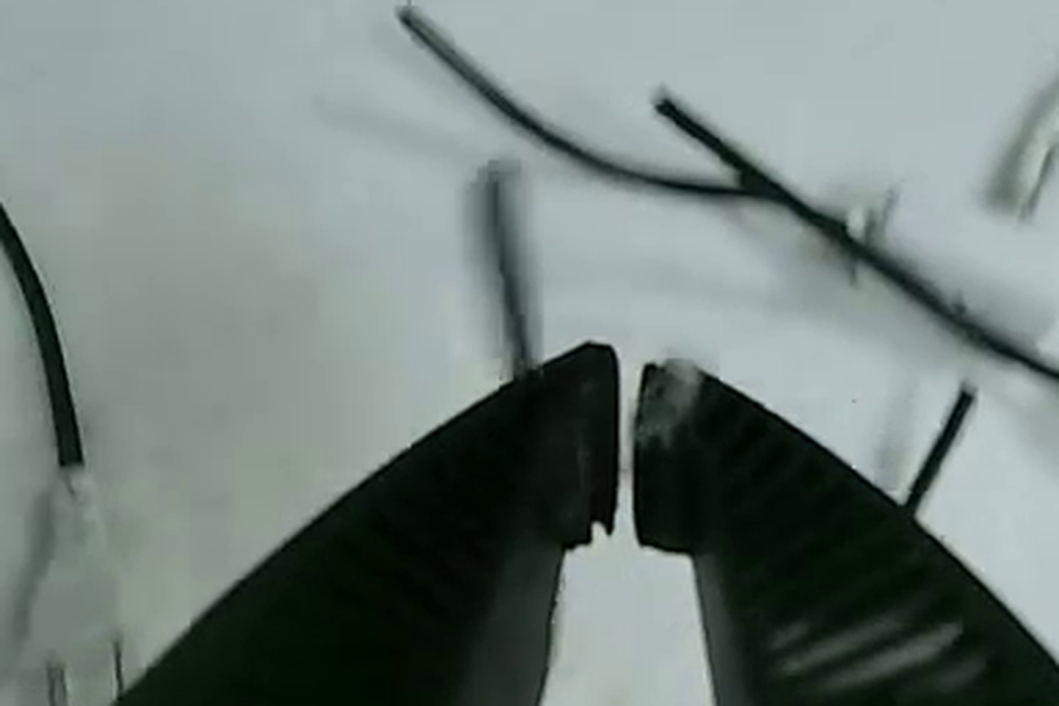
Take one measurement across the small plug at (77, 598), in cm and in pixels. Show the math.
True size ≈ 1.7 cm
Opposite edges: (32, 602), (117, 596)
Apparent size = √((117 − 32)² + (602 − 596)²) = 85 px
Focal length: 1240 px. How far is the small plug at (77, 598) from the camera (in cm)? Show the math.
Depth = focal length × true size / apparent size = 1240 × 1.7 / 85 = 24.8 cm
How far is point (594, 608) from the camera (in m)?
0.28
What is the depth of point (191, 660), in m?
0.09
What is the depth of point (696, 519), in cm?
12.2
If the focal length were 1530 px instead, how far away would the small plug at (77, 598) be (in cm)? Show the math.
Depth = focal length × true size / apparent size = 1530 × 1.7 / 85 = 30.6 cm
